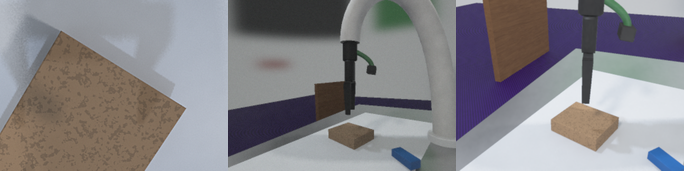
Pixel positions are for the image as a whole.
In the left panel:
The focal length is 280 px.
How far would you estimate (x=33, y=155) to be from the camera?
0.565ft

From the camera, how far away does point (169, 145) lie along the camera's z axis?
21.9cm

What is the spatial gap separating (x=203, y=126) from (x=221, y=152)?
2.7 cm

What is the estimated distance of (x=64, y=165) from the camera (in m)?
0.177

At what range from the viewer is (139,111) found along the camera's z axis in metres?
0.178

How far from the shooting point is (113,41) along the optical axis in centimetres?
19.9

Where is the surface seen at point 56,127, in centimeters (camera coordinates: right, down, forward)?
(-3.5, 2.6, 17.2)

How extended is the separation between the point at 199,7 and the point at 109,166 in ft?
0.414

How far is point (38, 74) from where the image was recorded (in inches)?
6.48

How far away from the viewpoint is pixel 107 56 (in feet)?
0.657

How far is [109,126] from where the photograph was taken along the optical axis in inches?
6.97

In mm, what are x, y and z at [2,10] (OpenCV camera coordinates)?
(-75, -50, 183)
